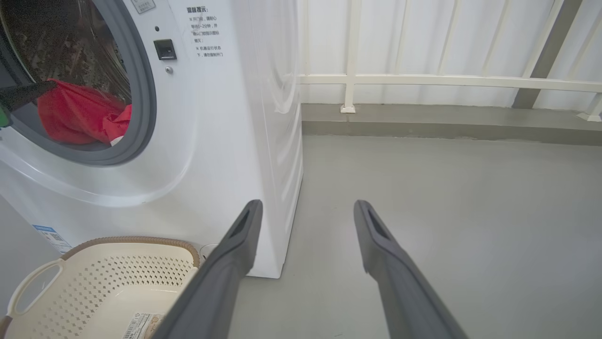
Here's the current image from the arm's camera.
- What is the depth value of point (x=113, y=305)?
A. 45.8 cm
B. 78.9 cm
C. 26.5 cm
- A. 45.8 cm
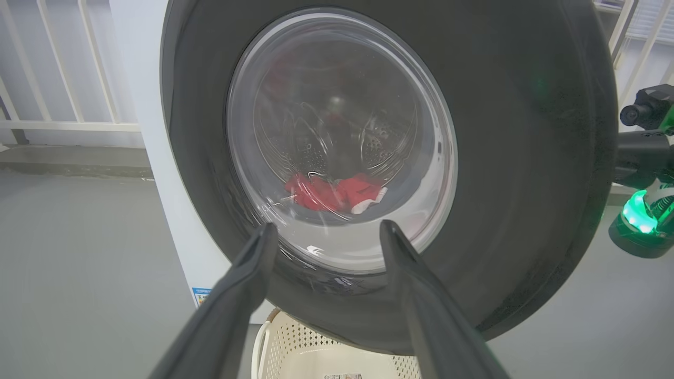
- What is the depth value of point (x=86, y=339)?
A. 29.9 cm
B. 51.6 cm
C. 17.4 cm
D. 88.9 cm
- B. 51.6 cm
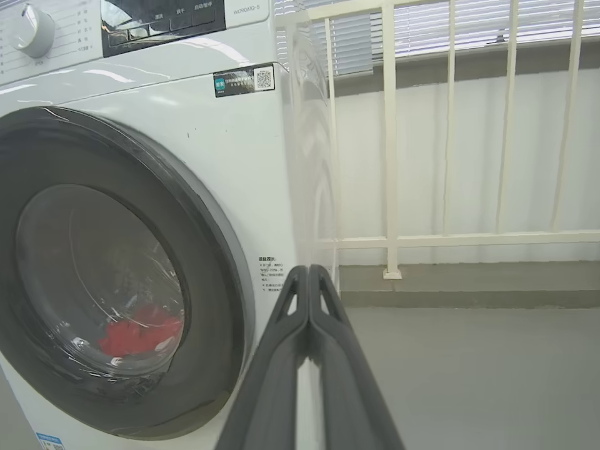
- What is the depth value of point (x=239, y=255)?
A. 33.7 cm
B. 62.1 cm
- A. 33.7 cm
